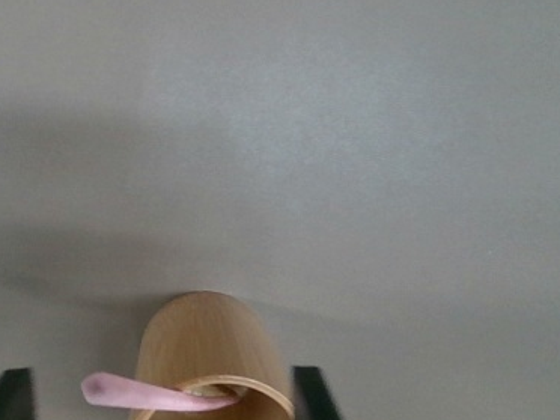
would 23 centimetres of forward travel leave the gripper short of the orange-brown cup at (197,333) nope
need to line the fingers up with the orange-brown cup at (197,333), which way, left or right? right
What's the hand-relative offset to the pink chopstick at (145,392)? left by 1.0 centimetres / down by 2.8 centimetres / forward by 5.4 centimetres
